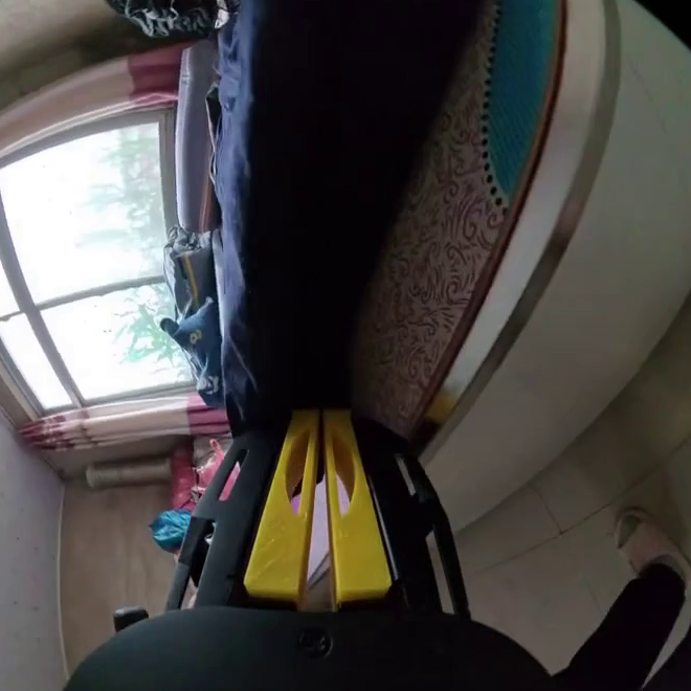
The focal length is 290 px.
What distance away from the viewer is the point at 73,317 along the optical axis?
194.0cm

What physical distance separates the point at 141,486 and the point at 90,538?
909 mm

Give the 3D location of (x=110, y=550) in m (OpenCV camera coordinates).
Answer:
(-2.538, 2.060, 1.983)

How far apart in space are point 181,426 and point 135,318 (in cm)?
114.1

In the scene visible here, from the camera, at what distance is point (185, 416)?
254.3cm

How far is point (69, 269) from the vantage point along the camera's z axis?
5.769ft

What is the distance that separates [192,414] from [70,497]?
2.105 meters

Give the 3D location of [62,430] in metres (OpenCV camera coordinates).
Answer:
(-2.735, 0.652, 1.941)

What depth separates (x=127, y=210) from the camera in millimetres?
1815

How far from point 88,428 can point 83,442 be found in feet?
0.670

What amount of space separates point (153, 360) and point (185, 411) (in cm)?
63.6

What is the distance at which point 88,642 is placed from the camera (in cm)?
112.3

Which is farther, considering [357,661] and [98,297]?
[98,297]

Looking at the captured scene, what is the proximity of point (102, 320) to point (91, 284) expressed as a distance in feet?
1.190

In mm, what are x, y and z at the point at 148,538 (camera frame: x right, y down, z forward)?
(-2125, 1972, 2233)

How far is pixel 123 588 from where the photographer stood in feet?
5.681

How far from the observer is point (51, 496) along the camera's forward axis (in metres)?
1.957

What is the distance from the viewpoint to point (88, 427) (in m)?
2.085

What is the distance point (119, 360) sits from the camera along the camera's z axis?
238.4cm
